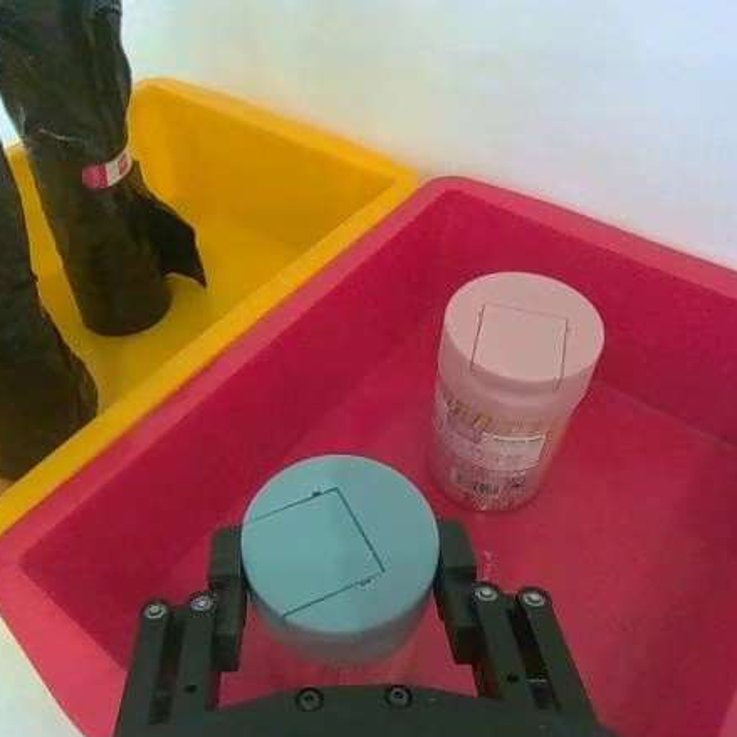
the pink-lidded jar located at (x=516, y=386) actual length (centimetres) = 8.5
grip width for the pink-lidded jar located at (x=516, y=386) (centimetres) = 4.6
true distance the small red-and-white label located at (x=106, y=168) to the pink-lidded jar located at (x=516, y=386) (centimetres) = 17.7
the small red-and-white label located at (x=106, y=168) distance from viewpoint (centimetres) = 25.7
lens-to-pink-lidded jar located at (x=516, y=386) distance (centimetres) = 19.7
